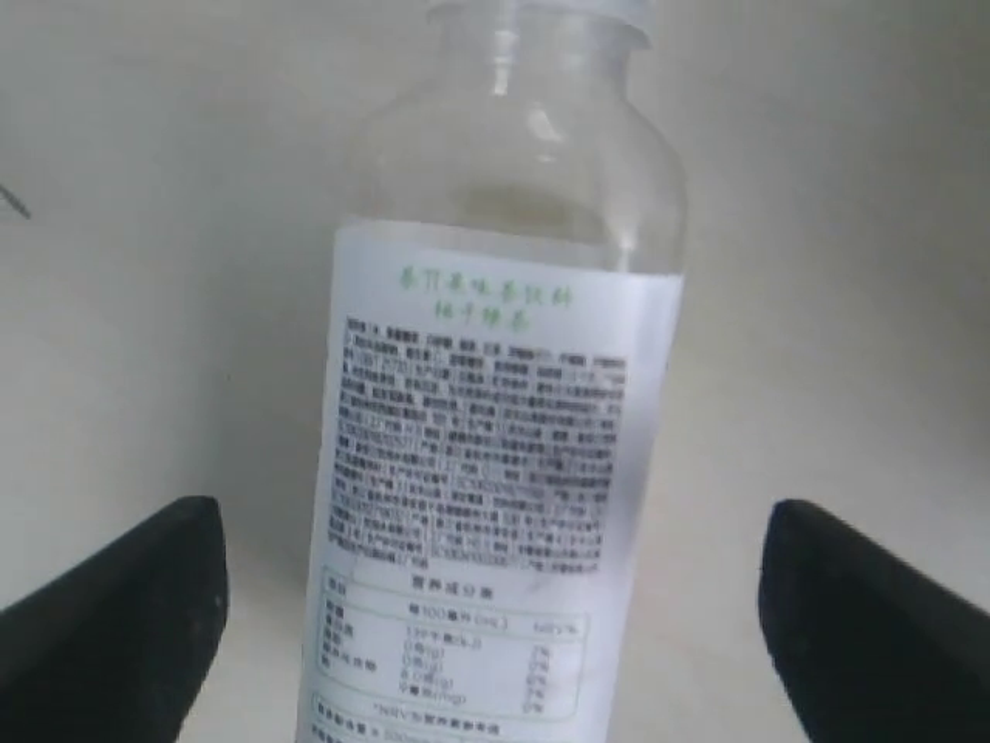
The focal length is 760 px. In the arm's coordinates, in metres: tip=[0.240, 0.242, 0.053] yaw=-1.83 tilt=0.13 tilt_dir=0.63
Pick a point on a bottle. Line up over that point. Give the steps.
Bottle: pixel (523, 387)
Where the gripper would land: (489, 545)
Gap right in the picture ≈ 0.005 m
Gap up in the picture ≈ 0.027 m
Picture right, in the arm's axes = (cos(yaw), sin(yaw)) = (cos(-1.83), sin(-1.83)) = (-0.256, -0.967)
Picture up, in the arm's axes = (-sin(yaw), cos(yaw)) = (0.967, -0.256)
Move = gap right × picture right + gap up × picture up = 0.005 × (-0.256, -0.967) + 0.027 × (0.967, -0.256) = (0.025, -0.012) m
New position = tip + move = (0.240, 0.242) + (0.025, -0.012) = (0.265, 0.230) m
Distance to move = √(0.025² + (-0.012)²) = 0.028 m
Already lined up (within 0.02 m)? 0.028 ≥ 0.02, so no
